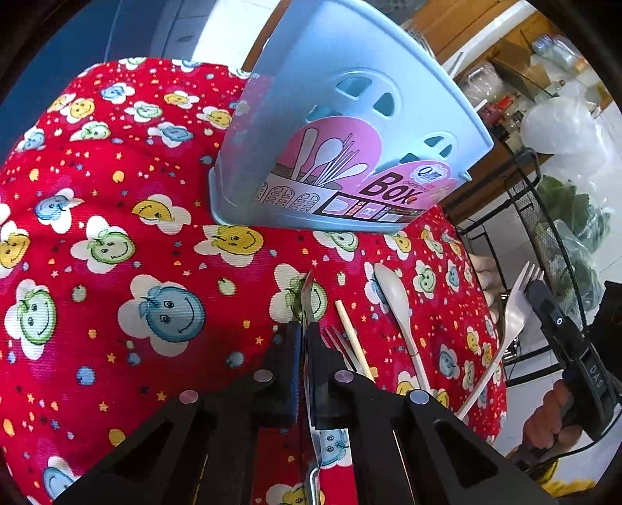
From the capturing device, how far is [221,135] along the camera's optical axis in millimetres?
177

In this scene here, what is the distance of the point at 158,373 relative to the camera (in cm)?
8.2

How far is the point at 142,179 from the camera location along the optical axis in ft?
0.407

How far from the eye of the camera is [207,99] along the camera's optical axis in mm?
192

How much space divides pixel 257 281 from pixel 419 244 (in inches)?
7.07

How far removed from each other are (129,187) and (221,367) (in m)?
0.124

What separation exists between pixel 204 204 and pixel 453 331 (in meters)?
0.260

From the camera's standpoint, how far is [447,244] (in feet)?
0.912

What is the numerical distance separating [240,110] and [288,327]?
0.387ft

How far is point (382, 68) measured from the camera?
0.066 meters

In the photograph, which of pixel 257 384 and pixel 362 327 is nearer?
pixel 257 384

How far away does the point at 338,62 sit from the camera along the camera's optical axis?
6.3 cm

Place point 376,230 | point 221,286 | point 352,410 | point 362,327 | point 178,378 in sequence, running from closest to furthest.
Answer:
point 352,410
point 178,378
point 221,286
point 362,327
point 376,230

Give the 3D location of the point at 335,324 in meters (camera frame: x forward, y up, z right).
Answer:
(0.143, -0.035, 0.018)

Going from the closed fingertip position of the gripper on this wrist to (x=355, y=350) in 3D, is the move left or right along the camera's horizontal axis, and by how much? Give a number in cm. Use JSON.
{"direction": "right", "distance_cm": 3.0}

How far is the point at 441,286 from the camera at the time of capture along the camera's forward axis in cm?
23.4

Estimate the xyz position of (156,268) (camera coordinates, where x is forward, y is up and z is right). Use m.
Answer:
(0.102, -0.001, -0.074)

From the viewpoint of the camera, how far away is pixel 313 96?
0.252 ft

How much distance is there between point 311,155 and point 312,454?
145 millimetres

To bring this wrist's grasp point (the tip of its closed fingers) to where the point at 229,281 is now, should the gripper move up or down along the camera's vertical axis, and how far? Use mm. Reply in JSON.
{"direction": "up", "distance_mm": 28}

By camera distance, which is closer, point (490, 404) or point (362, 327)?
point (362, 327)

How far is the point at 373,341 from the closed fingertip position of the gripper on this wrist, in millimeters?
52

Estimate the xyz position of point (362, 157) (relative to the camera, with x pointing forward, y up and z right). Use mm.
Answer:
(110, 55, 29)

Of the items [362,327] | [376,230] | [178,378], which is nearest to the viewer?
[178,378]

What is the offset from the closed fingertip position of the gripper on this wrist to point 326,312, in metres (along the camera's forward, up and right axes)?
(0.011, 0.007, 0.012)

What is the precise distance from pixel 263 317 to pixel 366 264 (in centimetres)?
9.2

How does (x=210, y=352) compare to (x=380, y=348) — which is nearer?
(x=210, y=352)
